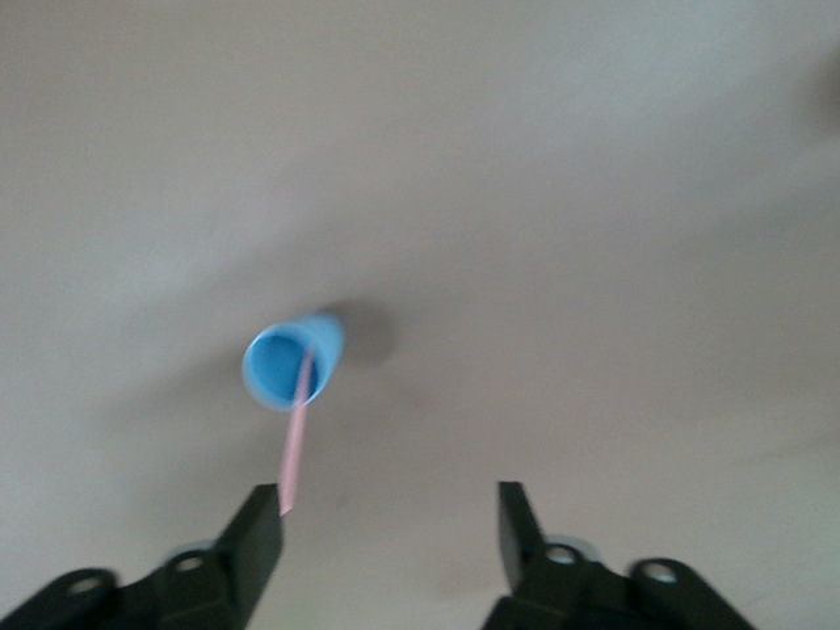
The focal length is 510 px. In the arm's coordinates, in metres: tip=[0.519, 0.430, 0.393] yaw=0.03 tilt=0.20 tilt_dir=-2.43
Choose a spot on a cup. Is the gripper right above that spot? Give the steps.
Cup: at (292, 362)
Where the gripper would land: (465, 286)
Error right in the picture ≈ -0.182 m
Error up in the picture ≈ -0.079 m
Picture right, in the arm's axes = (cos(yaw), sin(yaw)) = (cos(0.03), sin(0.03)) = (1.000, 0.030)
Picture up, in the arm's axes = (-sin(yaw), cos(yaw)) = (-0.030, 1.000)
Move = error right × picture right + error up × picture up = -0.182 × (1.000, 0.030) + (-0.079) × (-0.030, 1.000) = (-0.180, -0.084) m
Goal = tip + move = (0.519, 0.430) + (-0.180, -0.084) = (0.339, 0.346) m
Length of the move = √((-0.180)² + (-0.084)²) = 0.199 m
Lined up (within 0.02 m)? 0.199 ≥ 0.02, so no
